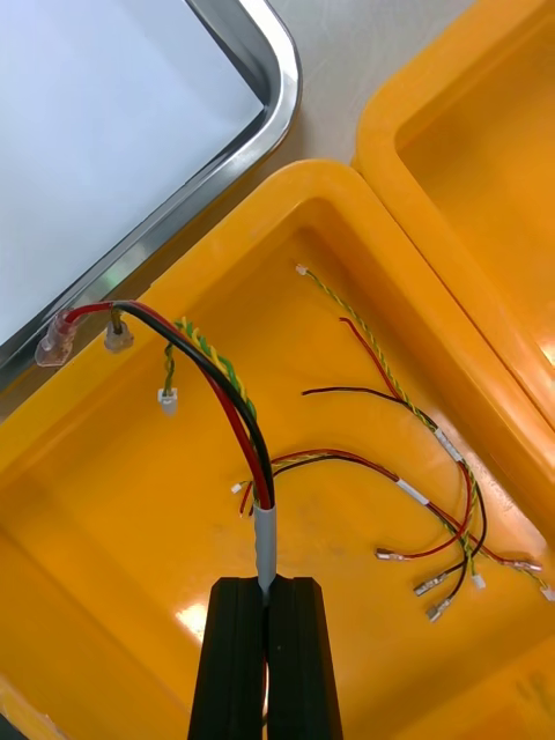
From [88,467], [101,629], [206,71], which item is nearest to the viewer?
[206,71]

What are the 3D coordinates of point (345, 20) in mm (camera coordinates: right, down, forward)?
(39, -176, 227)

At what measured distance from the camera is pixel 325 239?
0.233m

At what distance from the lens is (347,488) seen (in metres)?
0.274

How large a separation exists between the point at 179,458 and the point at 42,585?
0.124 meters

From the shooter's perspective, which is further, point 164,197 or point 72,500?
point 72,500

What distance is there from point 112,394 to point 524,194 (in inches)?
9.93

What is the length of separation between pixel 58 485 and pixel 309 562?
16.3 centimetres

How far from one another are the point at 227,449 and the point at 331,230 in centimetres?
13.8

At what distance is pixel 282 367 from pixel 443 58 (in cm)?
15.8

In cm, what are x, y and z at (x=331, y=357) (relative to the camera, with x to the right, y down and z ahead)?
(3.6, -0.7, 25.9)

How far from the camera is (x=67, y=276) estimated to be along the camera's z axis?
0.831 feet

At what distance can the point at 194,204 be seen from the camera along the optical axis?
21.8cm

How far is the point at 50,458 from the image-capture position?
10.91 inches

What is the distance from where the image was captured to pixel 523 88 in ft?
0.750

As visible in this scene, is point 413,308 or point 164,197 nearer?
point 413,308

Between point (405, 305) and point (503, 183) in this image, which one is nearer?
point (405, 305)

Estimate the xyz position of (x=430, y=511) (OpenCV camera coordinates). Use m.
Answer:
(0.099, 0.086, 0.276)

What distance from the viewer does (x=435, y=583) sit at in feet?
0.925

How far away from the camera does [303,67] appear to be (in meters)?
0.232

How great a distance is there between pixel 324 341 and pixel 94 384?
12.4cm

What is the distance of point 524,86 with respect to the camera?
228 millimetres

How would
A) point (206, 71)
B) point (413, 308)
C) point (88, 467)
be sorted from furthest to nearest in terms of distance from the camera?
point (88, 467), point (206, 71), point (413, 308)
